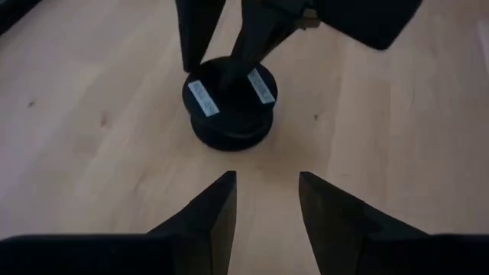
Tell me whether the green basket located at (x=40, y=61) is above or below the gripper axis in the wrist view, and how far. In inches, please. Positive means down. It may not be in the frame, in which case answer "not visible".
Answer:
not visible
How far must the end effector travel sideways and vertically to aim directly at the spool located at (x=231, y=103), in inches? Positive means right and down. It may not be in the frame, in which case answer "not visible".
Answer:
-0.8, -0.8
